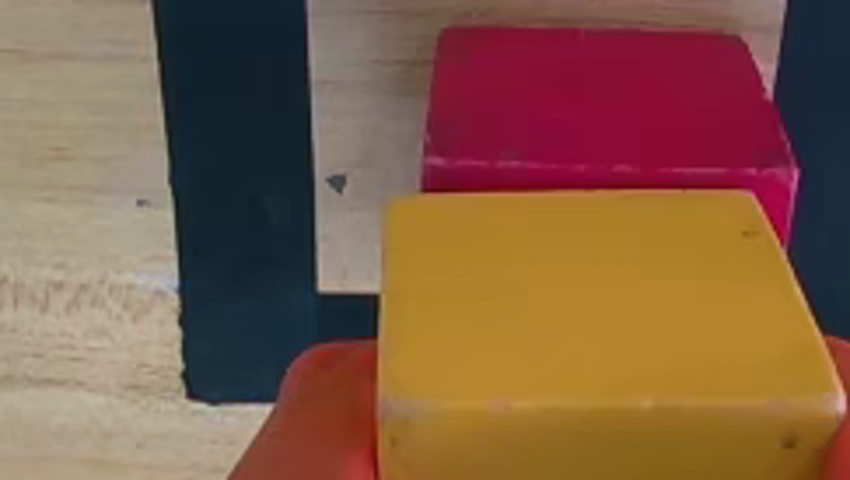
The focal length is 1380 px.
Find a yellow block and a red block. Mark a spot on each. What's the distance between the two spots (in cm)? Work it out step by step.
Yellow block: at (610, 387), depth: about 11.7 cm
Red block: at (533, 106), depth: about 15.5 cm
Offset in the image plane: about 3.0 cm
Depth offset = 15.5 - 11.7 = 3.8 cm
Distance = sqrt(offset in the image plane^2 + depth offset^2) = sqrt(3.0^2 + 3.8^2) = 4.8 cm
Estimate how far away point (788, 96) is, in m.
0.184
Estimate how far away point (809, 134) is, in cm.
18.7
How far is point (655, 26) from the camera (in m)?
0.178
